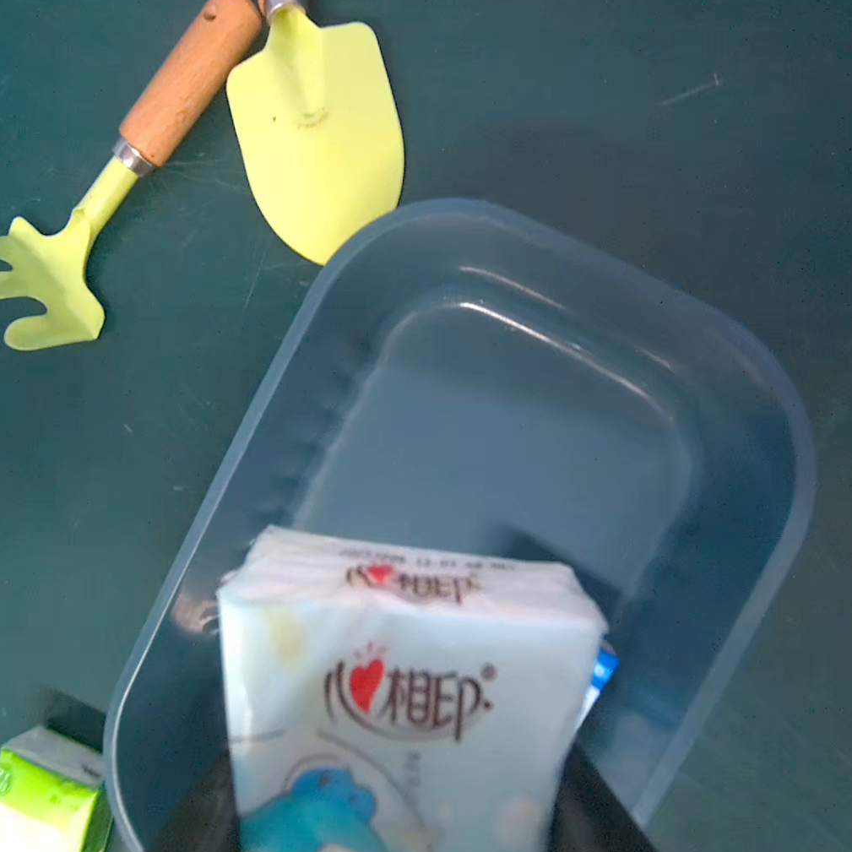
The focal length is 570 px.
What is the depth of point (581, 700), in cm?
7.5
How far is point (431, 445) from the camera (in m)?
0.24
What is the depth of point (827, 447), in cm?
21.8
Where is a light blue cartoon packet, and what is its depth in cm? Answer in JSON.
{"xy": [408, 662], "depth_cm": 7.2}
